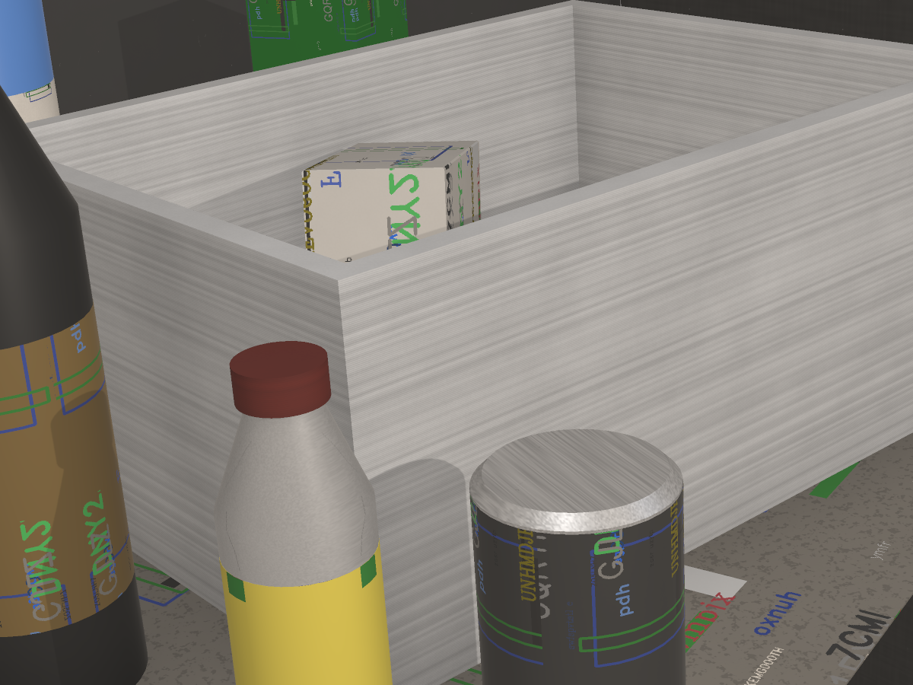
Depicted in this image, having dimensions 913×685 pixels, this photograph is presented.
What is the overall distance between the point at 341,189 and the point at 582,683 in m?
0.315

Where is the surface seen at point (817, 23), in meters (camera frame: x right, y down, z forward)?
(0.287, -0.253, 1.294)

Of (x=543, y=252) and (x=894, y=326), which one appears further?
(x=894, y=326)

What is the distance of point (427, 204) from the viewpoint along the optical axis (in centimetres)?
73.6

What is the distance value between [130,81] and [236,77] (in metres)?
0.374

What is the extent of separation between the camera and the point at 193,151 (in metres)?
0.822

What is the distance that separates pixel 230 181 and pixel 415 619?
32.3cm

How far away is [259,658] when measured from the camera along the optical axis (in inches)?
20.13

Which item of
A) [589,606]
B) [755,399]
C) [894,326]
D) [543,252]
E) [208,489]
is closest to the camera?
[589,606]

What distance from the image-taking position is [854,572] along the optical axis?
0.670 metres

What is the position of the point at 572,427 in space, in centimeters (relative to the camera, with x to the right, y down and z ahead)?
(4.5, 3.3, 62.7)

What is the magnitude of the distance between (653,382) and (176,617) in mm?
219

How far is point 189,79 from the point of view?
1.218 metres

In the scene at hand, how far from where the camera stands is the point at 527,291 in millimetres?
592

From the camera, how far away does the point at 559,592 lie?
0.481m

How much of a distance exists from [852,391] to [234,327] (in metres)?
0.304

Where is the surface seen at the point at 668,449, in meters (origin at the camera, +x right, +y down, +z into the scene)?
(0.087, 0.044, 0.668)

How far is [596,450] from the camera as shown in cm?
51.3

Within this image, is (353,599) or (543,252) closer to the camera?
(353,599)

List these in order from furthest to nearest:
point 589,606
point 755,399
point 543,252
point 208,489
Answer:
point 755,399 > point 208,489 > point 543,252 > point 589,606

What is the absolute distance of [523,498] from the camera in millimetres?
486

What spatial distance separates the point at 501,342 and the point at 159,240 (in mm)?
139
